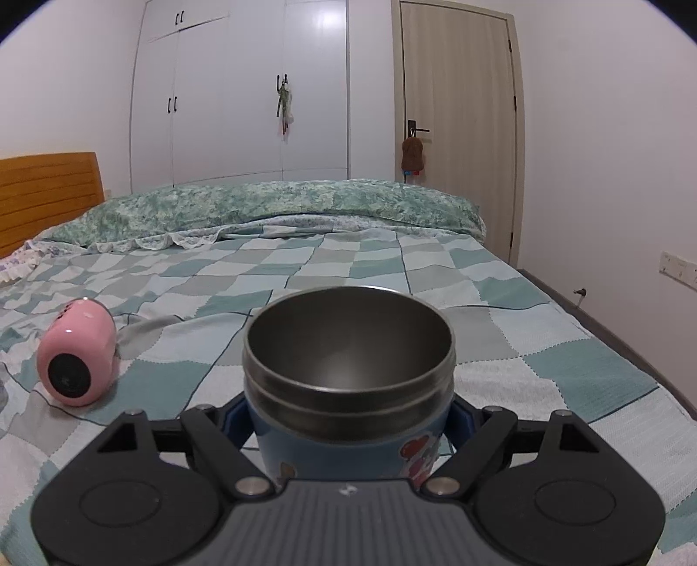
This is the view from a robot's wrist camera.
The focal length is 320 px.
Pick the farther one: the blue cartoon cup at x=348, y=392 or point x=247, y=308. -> Farther: point x=247, y=308
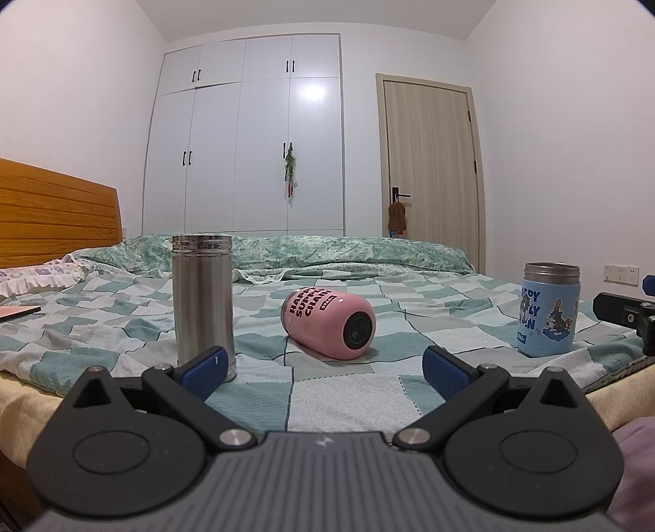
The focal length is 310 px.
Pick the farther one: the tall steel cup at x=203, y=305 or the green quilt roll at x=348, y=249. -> Farther: the green quilt roll
